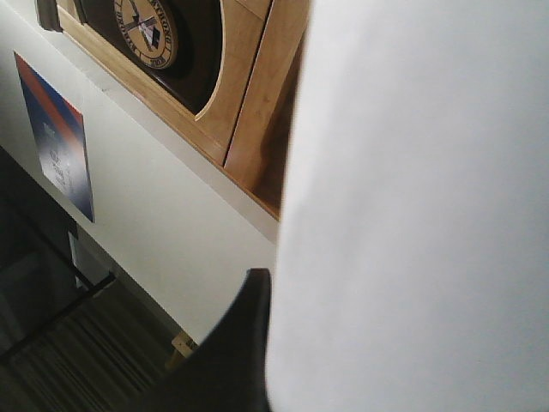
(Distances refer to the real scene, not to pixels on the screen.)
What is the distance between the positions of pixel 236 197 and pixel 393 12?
0.970 m

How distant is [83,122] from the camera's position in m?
1.348

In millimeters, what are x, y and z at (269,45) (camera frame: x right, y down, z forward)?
(-11, -239, 684)

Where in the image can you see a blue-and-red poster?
(55, 138)

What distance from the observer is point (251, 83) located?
2.468 feet

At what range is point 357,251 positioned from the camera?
0.061 metres

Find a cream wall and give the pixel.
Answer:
(171, 196)

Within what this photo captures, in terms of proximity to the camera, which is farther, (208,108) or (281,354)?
(208,108)

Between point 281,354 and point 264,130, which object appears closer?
point 281,354

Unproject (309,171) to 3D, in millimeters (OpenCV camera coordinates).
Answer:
(5, -4, 69)

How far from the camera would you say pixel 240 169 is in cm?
92.8

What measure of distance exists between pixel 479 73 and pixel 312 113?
24 mm

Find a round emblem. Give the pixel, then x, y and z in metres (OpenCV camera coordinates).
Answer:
[146, 30], at (-0.272, -0.340, 0.888)

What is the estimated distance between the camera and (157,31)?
0.863 meters

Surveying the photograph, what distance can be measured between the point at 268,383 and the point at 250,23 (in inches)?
27.01

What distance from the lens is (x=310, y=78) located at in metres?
0.068

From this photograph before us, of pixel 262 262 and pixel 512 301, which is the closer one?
pixel 512 301

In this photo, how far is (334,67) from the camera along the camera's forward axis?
0.061m

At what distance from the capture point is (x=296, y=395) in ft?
0.246
